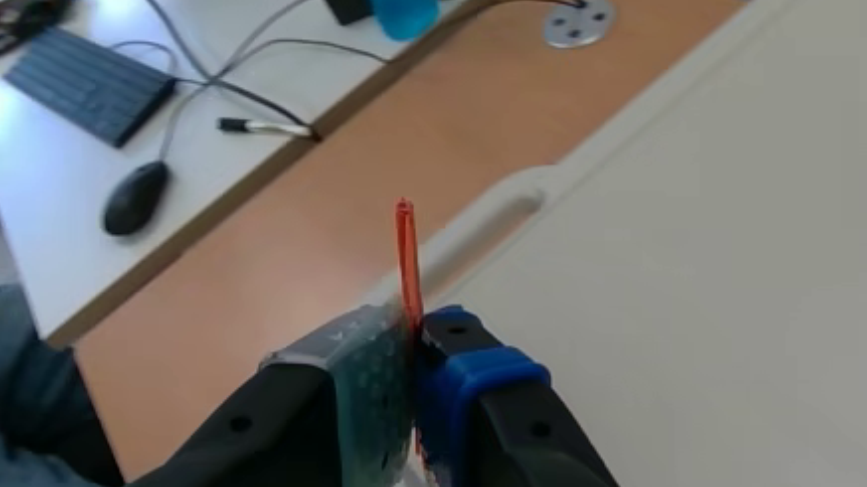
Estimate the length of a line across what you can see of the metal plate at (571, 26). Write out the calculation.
True size ≈ 7.1 cm
Opposite edges: (546, 36), (612, 10)
Size in the image = √((612 − 546)² + (36 − 10)²) = 71 px
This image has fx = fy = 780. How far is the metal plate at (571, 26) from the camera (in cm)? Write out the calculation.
Distance = focal length × true size / size in the image = 780 × 7.1 / 71 = 78.0 cm
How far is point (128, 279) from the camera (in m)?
0.82
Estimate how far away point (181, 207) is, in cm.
83.8
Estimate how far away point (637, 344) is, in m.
0.32
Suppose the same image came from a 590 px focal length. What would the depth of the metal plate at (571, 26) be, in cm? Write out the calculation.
Distance = focal length × true size / size in the image = 590 × 7.1 / 71 = 59.0 cm
